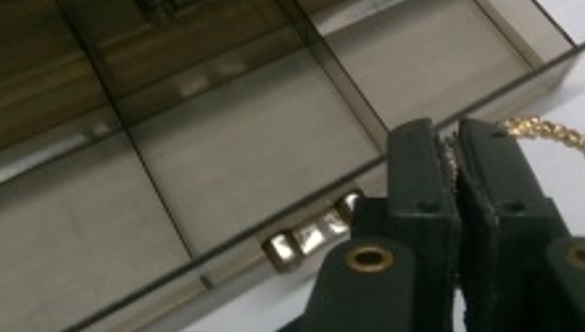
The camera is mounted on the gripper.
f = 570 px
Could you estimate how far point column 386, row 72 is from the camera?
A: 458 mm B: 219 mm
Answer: B
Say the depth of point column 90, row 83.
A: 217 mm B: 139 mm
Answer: A
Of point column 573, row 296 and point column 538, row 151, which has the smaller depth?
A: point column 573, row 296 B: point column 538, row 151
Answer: A
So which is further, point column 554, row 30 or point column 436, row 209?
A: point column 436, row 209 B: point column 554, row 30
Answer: B
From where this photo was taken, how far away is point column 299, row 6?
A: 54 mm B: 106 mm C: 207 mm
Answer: C
